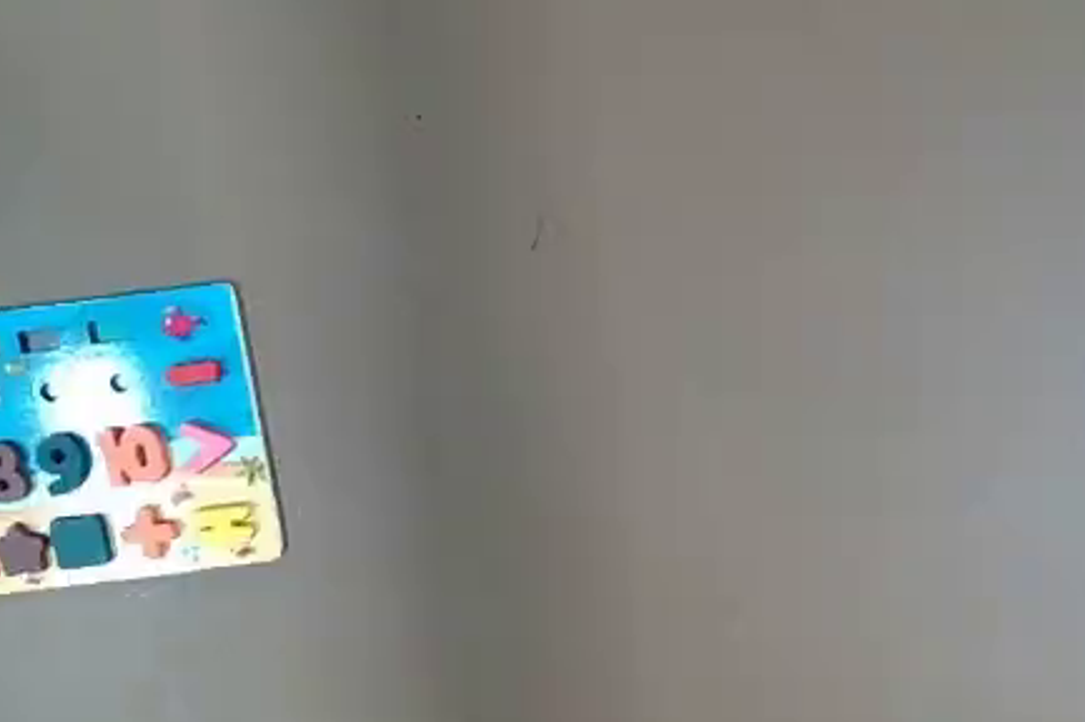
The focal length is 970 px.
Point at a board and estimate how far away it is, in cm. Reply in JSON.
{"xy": [66, 444], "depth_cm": 60.9}
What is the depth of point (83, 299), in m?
0.600
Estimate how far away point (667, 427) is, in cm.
61.1
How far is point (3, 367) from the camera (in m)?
0.602
